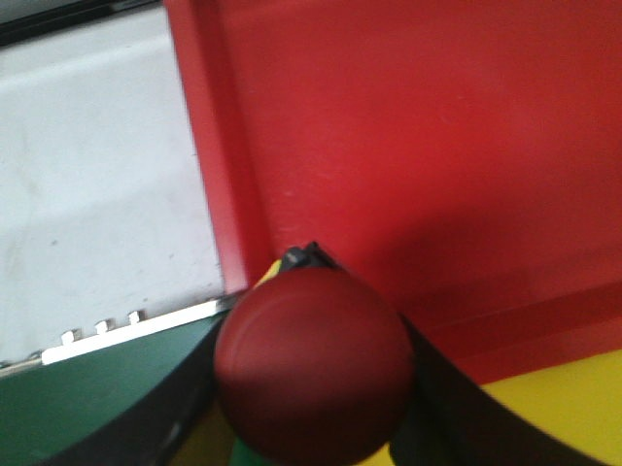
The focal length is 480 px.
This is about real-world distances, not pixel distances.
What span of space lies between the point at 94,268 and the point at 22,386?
0.271 ft

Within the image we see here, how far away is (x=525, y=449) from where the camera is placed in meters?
0.063

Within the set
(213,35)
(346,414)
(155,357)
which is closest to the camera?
(346,414)

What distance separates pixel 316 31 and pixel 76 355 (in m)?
0.206

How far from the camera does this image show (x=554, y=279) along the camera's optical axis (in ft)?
0.816

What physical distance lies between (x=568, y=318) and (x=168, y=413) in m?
0.209

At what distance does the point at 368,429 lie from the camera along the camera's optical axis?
0.079 m

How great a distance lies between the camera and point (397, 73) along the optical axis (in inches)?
10.62

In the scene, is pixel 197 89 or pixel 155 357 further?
pixel 197 89

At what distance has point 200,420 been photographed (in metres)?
0.075

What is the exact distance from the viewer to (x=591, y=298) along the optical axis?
0.779 ft

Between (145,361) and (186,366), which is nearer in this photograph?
(186,366)

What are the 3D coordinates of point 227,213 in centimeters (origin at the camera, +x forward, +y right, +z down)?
(22.9, -3.8, -0.4)

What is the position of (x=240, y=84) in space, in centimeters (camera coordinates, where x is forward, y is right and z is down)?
(27.0, -3.8, -7.7)

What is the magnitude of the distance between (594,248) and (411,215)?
0.094 m

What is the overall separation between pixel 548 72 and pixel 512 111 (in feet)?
0.096

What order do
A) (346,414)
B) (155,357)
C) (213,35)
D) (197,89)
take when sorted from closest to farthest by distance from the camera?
(346,414)
(155,357)
(197,89)
(213,35)

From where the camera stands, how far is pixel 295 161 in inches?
10.39

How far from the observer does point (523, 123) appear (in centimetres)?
25.9

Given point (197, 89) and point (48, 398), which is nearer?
point (48, 398)

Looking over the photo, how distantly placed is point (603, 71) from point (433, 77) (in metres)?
0.090

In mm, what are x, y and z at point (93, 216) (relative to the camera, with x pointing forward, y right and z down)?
(267, -118, -3)

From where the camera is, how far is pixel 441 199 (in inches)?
10.09
